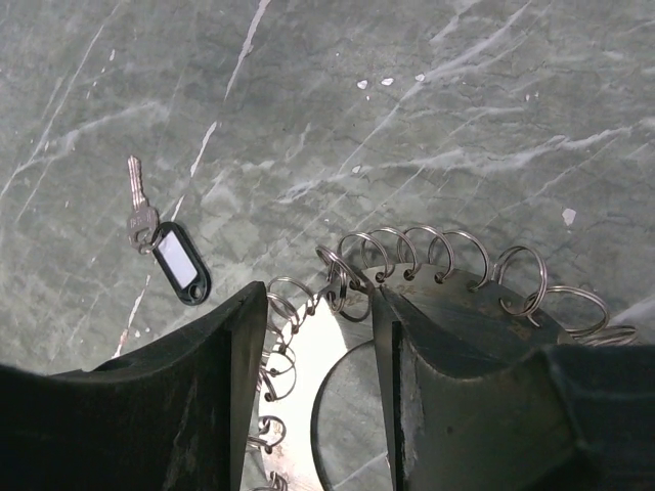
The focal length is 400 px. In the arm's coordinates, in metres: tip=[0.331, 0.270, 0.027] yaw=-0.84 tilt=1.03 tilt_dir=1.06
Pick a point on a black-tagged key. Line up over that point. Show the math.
Black-tagged key: pixel (176, 255)
Spot straight below the gripper: (346, 286)
Gap right in the image: about -0.096 m
Gap up in the image: about 0.013 m
Image right, in the arm's axes = (cos(yaw), sin(yaw)) = (cos(-0.84), sin(-0.84)) = (0.667, -0.745)
Image up, in the arm's axes = (-sin(yaw), cos(yaw)) = (0.745, 0.667)
Move = gap right * image right + gap up * image up = -0.096 * (0.667, -0.745) + 0.013 * (0.745, 0.667) = (-0.054, 0.080) m
New position = tip + move = (0.331, 0.270) + (-0.054, 0.080) = (0.277, 0.350) m
Length of the move = sqrt((-0.054)^2 + 0.080^2) = 0.097 m
Lined up before the move (within 0.02 m)? 0.097 >= 0.02, so no
